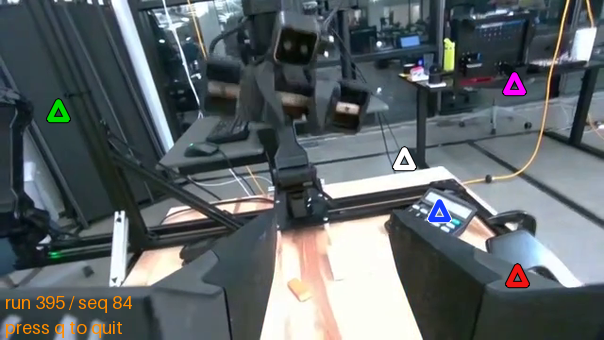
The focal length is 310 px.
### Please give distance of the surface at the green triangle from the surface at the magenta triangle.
3.42 m

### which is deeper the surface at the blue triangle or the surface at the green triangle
the surface at the green triangle

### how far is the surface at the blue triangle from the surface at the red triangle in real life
0.61 m

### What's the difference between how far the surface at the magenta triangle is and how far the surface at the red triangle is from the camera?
1.99 m

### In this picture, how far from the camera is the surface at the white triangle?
2.89 m

